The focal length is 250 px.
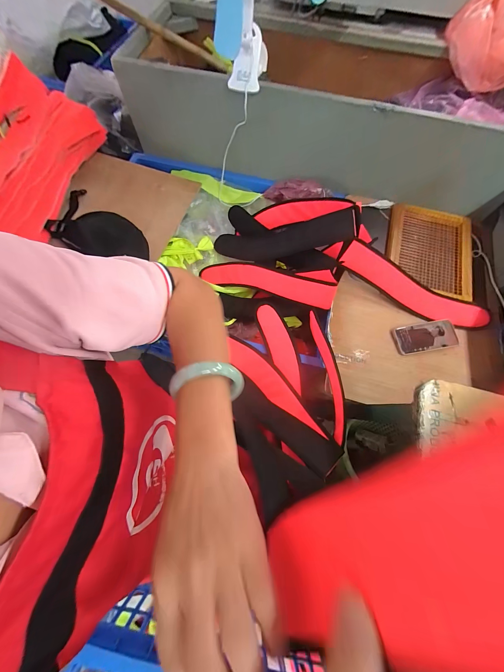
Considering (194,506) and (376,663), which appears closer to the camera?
(376,663)

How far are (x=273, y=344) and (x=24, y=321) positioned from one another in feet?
1.69

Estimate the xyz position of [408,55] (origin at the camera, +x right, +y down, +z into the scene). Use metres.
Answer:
(0.480, -0.862, 0.754)

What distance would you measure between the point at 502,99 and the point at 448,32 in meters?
0.26

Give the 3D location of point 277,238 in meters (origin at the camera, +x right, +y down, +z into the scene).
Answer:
(0.078, -0.298, 0.751)

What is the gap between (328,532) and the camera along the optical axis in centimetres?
14.4

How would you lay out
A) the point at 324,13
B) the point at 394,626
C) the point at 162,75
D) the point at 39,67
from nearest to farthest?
the point at 394,626, the point at 162,75, the point at 324,13, the point at 39,67

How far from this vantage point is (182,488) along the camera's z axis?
0.592 feet

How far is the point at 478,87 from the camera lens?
76.5 cm

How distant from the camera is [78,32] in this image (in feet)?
3.34

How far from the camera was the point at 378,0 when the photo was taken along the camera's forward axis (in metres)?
0.59

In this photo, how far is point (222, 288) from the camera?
2.611ft

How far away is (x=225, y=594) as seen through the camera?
141mm

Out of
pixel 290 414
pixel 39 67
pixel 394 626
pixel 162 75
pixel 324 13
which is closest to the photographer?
pixel 394 626

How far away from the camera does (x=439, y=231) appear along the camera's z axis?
0.77 metres

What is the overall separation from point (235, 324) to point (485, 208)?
0.86 metres

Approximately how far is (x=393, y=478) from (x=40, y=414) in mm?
247

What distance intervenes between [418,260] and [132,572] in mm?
946

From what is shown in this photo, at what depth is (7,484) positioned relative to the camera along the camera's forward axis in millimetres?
166

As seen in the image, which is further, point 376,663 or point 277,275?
point 277,275

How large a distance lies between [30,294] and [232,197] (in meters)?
0.83

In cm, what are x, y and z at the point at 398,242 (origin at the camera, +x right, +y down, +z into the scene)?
(45.1, -28.8, 75.5)

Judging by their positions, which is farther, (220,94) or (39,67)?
(39,67)
